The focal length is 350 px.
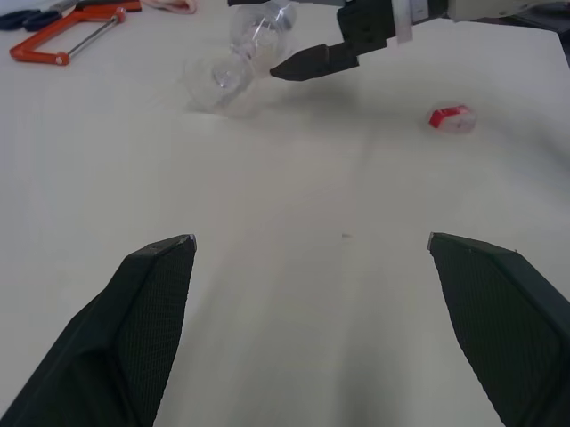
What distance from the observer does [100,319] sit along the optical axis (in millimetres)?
61

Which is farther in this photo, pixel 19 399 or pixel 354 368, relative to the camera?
pixel 354 368

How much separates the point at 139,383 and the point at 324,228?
0.551ft

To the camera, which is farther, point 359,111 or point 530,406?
point 359,111

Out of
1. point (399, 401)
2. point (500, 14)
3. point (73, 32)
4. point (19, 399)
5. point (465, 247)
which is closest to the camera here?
point (19, 399)

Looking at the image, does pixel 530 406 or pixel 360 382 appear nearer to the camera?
pixel 530 406

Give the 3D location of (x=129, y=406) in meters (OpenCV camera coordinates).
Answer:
(-0.028, 0.035, 0.064)

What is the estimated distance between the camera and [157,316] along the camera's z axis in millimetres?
73

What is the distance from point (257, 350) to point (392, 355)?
0.209 ft

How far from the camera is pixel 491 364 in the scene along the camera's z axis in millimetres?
73

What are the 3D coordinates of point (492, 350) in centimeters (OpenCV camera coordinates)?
(4.4, 2.8, 7.3)

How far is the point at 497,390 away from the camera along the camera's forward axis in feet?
0.24

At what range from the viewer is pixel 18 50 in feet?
1.29

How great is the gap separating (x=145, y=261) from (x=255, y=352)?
4.16 inches

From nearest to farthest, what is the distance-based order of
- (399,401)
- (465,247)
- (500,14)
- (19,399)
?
(19,399) < (465,247) < (399,401) < (500,14)

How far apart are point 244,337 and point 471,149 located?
247mm

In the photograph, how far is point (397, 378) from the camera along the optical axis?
0.519 ft

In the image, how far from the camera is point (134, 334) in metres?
0.06

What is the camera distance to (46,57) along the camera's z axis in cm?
38.5

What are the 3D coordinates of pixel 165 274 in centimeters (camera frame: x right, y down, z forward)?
(-2.6, 1.3, 7.8)

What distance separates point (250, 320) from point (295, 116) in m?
0.20

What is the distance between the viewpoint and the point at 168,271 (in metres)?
0.08
